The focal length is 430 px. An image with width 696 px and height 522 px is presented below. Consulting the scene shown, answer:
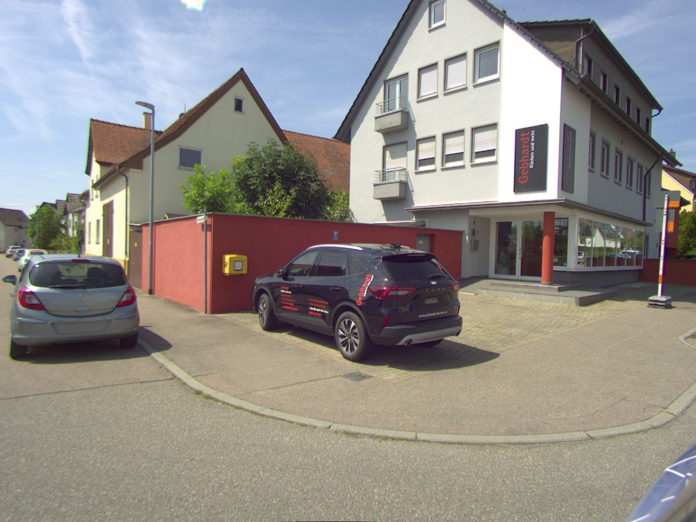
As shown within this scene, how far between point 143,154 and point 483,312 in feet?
52.1

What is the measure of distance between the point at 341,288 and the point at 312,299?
2.25ft

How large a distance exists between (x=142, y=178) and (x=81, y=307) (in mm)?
14352

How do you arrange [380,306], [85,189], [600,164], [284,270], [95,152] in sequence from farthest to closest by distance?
[85,189]
[95,152]
[600,164]
[284,270]
[380,306]

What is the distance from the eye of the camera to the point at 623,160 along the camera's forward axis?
1930 centimetres

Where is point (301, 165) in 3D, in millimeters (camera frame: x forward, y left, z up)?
(15496, 1701, 3293)

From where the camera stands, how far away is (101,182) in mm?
22881

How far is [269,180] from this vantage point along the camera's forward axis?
555 inches

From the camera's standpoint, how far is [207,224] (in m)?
10.6

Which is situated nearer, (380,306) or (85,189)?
(380,306)

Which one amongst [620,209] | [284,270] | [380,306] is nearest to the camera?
[380,306]

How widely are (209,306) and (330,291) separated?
16.0ft

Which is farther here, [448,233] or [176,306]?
[448,233]

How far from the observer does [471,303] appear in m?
12.2

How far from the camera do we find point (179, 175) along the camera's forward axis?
777 inches

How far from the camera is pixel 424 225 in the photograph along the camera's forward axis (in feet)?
56.6

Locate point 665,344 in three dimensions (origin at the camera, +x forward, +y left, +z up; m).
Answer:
(7.55, -5.38, -1.37)

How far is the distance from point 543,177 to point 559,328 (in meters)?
6.40

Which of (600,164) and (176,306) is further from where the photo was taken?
(600,164)

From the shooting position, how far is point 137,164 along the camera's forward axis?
60.9 ft

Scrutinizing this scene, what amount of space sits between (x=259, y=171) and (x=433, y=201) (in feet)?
22.9

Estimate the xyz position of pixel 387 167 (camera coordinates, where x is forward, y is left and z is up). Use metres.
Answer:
(18.79, -1.69, 3.91)

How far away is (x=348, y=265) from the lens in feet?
21.7
